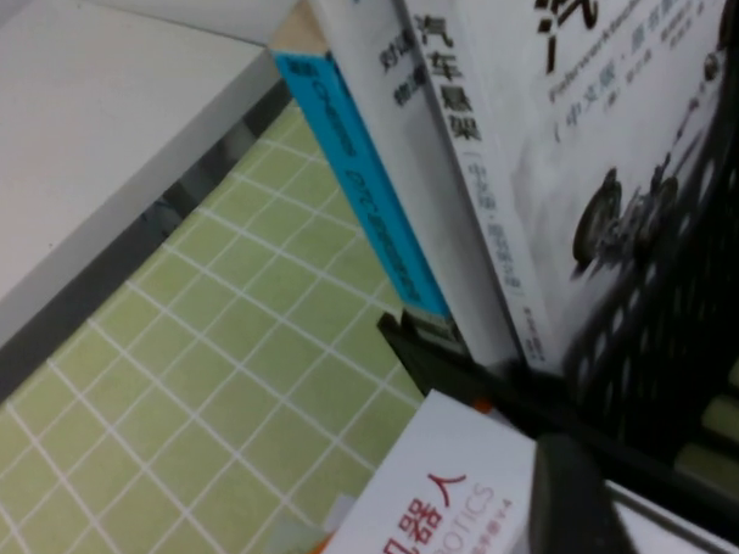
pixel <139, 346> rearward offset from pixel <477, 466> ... 11.5 in.
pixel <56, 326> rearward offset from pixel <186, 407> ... 7.0 in.
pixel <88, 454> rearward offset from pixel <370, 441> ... 3.0 in.
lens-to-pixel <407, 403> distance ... 16.2 in.
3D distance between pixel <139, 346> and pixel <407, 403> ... 8.5 in.
